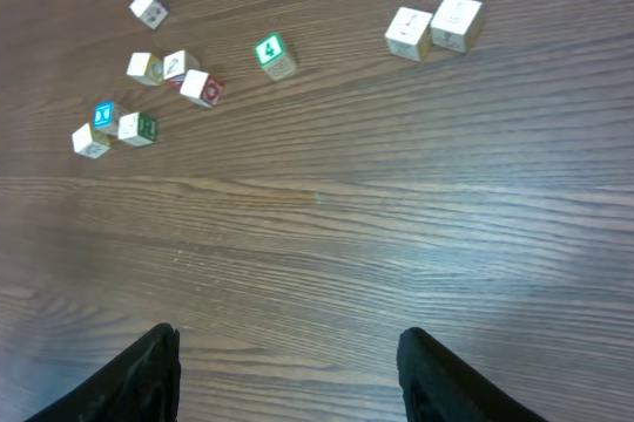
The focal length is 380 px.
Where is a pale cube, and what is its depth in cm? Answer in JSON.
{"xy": [201, 89], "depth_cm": 41.1}
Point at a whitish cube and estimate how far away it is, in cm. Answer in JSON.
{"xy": [92, 144], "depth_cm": 48.2}
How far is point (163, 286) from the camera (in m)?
0.420
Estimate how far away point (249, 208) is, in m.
0.391
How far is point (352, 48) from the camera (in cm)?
37.4
